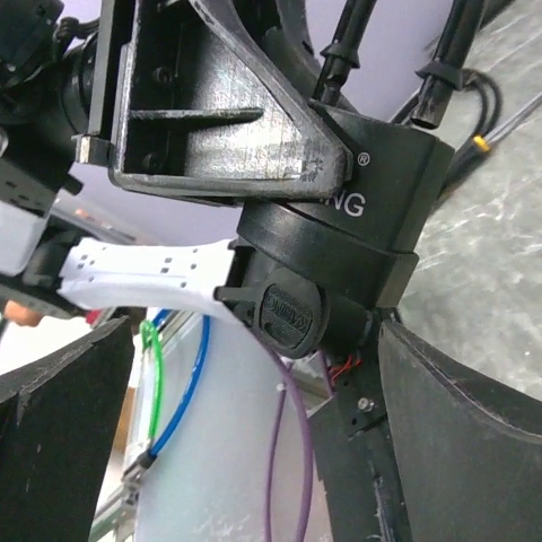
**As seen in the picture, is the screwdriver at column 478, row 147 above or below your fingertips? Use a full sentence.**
The screwdriver at column 478, row 147 appears above the fingertips in the picture.

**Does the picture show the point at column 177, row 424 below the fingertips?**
Yes.

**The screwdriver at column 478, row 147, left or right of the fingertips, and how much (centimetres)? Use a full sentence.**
The sideways correction needed to align the end effector with the screwdriver at column 478, row 147 is 18.9cm right.

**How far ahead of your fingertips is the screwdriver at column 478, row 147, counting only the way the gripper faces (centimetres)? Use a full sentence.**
Along where the gripper points, the separation between its tips and the screwdriver at column 478, row 147 is 28.6cm.

